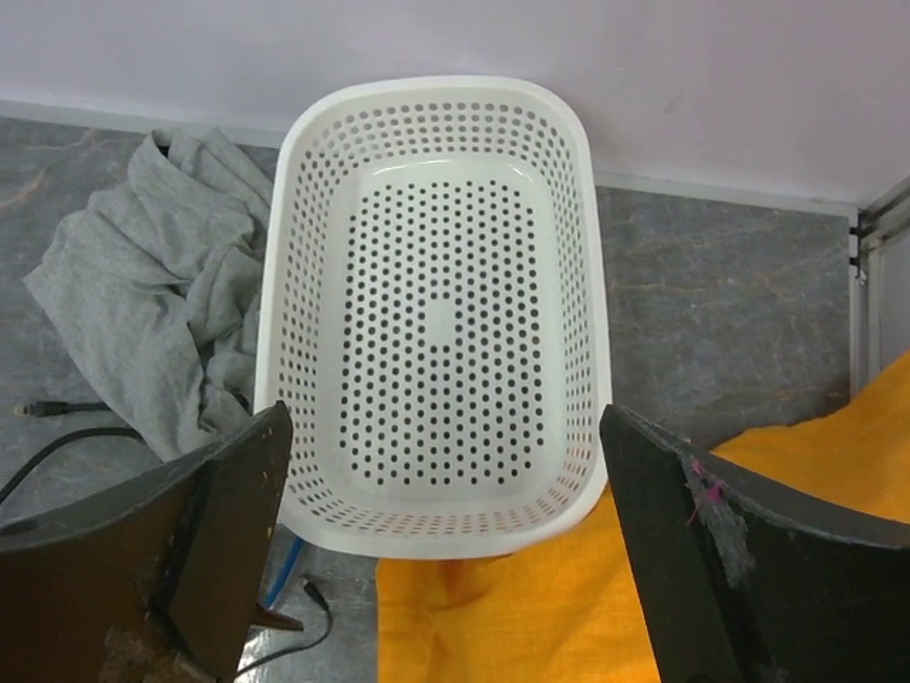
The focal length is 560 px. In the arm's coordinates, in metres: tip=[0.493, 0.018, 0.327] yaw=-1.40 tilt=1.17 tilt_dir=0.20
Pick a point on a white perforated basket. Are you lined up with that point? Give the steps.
White perforated basket: at (583, 283)
Spot straight below the gripper: (474, 485)
Offset right in the picture ≈ 0.085 m
Offset up in the picture ≈ 0.140 m
Picture right, in the arm's axes = (cos(yaw), sin(yaw)) = (cos(-1.40), sin(-1.40)) = (0.170, -0.985)
Picture up, in the arm's axes = (-sin(yaw), cos(yaw)) = (0.985, 0.170)
Move = offset right × picture right + offset up × picture up = 0.085 × (0.170, -0.985) + 0.140 × (0.985, 0.170) = (0.152, -0.060) m
New position = tip + move = (0.493, 0.018) + (0.152, -0.060) = (0.645, -0.042) m
Distance to move = √(0.152² + (-0.060)²) = 0.163 m
Lined up (within 0.02 m)? 0.163 ≥ 0.02, so no
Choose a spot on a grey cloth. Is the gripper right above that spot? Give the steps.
Grey cloth: at (128, 298)
Spot straight below the gripper: (474, 485)
Offset right in the picture ≈ -0.299 m
Offset up in the picture ≈ 0.159 m
Picture right, in the arm's axes = (cos(yaw), sin(yaw)) = (cos(-1.40), sin(-1.40)) = (0.170, -0.985)
Picture up, in the arm's axes = (-sin(yaw), cos(yaw)) = (0.985, 0.170)
Move = offset right × picture right + offset up × picture up = -0.299 × (0.170, -0.985) + 0.159 × (0.985, 0.170) = (0.106, 0.322) m
New position = tip + move = (0.493, 0.018) + (0.106, 0.322) = (0.599, 0.340) m
Distance to move = √(0.106² + 0.322²) = 0.339 m
Lined up (within 0.02 m)? 0.339 ≥ 0.02, so no
